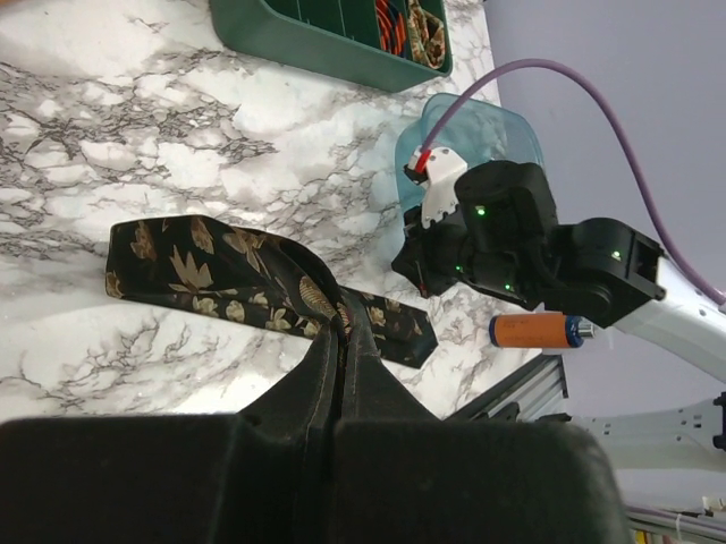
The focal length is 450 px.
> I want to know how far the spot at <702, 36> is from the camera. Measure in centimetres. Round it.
69 cm
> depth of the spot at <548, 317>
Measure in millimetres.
683 mm
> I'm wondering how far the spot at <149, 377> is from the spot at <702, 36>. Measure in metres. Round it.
0.90 m
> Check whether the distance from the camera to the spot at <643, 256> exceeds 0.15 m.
yep
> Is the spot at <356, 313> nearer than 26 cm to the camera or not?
yep
